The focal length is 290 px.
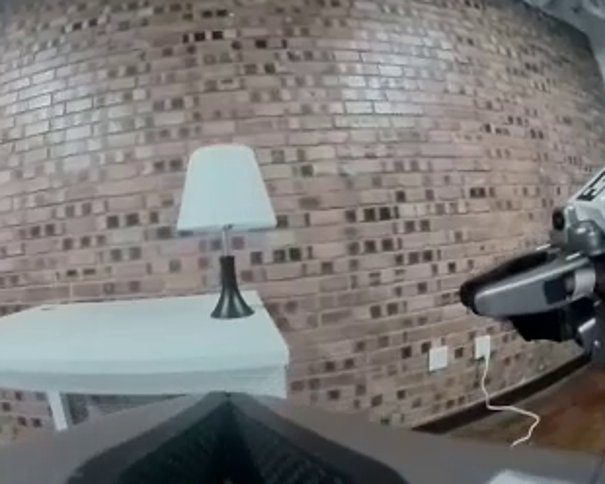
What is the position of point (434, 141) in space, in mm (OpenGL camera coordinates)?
(574, 423, -1242)

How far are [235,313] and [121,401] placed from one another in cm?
72.6

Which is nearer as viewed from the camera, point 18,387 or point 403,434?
point 403,434

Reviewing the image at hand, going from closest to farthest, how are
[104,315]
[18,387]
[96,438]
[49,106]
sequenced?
1. [96,438]
2. [18,387]
3. [104,315]
4. [49,106]

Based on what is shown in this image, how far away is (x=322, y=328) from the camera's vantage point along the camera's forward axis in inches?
42.42

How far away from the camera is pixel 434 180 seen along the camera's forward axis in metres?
1.229

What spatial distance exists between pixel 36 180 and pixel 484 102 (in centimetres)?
202.9

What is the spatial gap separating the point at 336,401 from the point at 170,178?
3.430 ft

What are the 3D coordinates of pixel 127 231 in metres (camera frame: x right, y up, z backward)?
(-0.603, 0.041, -0.906)

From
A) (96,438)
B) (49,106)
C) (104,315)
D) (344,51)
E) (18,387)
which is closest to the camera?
(96,438)

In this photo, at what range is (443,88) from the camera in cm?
128.2

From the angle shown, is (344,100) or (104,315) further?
(344,100)

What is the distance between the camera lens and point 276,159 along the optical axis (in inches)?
41.54

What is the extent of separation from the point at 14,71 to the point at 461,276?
6.986ft

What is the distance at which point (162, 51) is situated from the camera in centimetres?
96.0

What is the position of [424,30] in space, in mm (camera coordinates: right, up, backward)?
(645, 1018, -1288)

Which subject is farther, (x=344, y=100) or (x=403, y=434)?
(x=344, y=100)

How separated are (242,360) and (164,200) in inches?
29.72

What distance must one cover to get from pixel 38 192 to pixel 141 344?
0.894 m

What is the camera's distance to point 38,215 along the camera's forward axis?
811mm

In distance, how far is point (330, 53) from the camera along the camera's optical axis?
1141 millimetres

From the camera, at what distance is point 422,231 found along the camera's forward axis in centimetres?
120.1

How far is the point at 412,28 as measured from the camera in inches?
49.96
